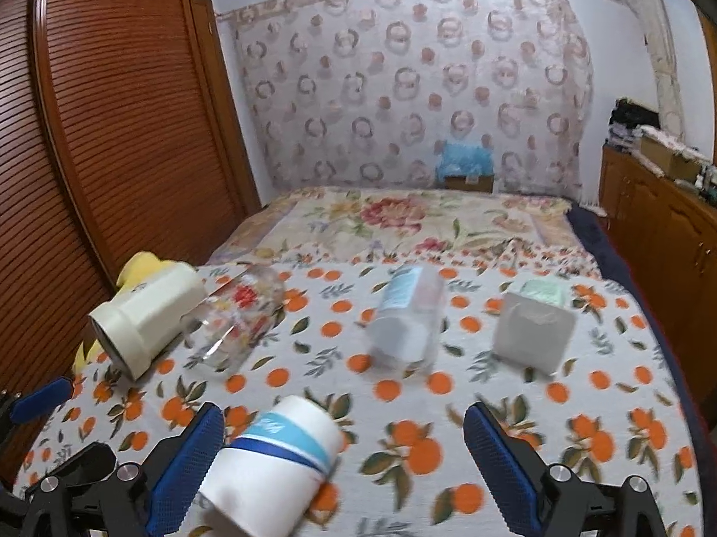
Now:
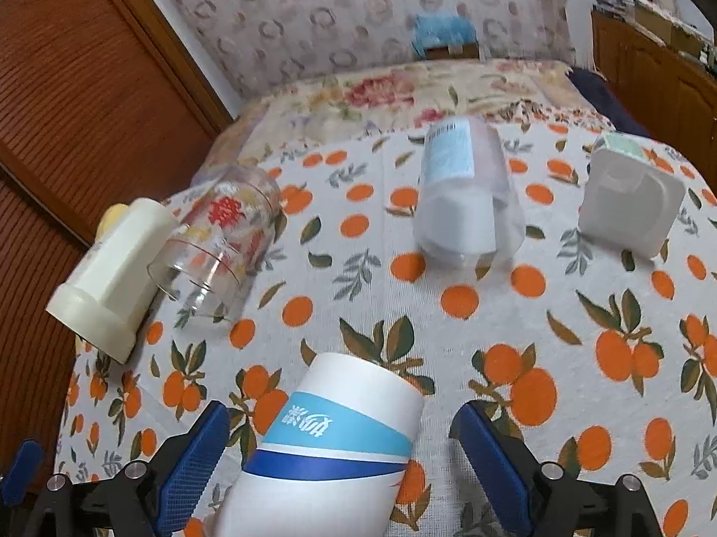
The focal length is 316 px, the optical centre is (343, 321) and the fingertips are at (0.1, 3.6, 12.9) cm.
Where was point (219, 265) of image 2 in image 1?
[231, 331]
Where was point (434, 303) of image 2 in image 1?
[370, 388]
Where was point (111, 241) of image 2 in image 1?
[154, 286]
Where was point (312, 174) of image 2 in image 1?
[312, 284]
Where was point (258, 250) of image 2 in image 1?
[260, 330]
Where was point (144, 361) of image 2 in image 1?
[152, 384]
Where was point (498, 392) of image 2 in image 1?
[399, 449]
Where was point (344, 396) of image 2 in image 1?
[296, 417]
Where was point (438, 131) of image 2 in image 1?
[399, 273]
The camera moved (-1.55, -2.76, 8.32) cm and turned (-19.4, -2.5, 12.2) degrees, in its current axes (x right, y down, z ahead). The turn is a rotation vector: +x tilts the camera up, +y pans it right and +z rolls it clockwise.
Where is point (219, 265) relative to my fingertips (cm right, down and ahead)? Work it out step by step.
Match in image 1: (231, 331)
Lens distortion: too large to triangulate
Depth by eye: about 18.2 cm
Right of the camera: about -7.7 cm
Down from the camera: about -3.5 cm
From the fingertips = (right, down, depth) - fingertips = (-7.7, -3.5, 18.2) - (0.1, 3.6, 12.9) = (-7.8, -7.1, 5.3) cm
Would closing now pinch that exact spot? no
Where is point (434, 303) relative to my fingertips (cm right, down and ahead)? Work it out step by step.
Match in image 1: (370, 388)
Lens distortion: small
Without the rotation = (370, 388) rotated by (19.4, 2.5, -12.2) degrees = (386, 272)
Parallax in x = 386 - 434 = -48 px
Pixels from centre = 386 - 343 = 43 px
Depth = (focal length * move right - pixels from centre * move ahead) / parallax = (316 * (-1.55) - 43 * 8.32) / (-48) = (-489.8 - 357.76) / (-48) = -847.56 / (-48) = 17.7 cm
Right of the camera = (x - centre x) * depth / focal length = (434 - 343) * 17.7 / 316 = 5.1 cm
Down from the camera = (y - centre y) * depth / focal length = (303 - 321) * 17.7 / 316 = -1.0 cm
From the fingertips = (right, down, depth) - fingertips = (5.1, -1.0, 17.7) - (0.1, 3.6, 12.9) = (5.0, -4.6, 4.8) cm
Would closing now pinch that exact spot? no
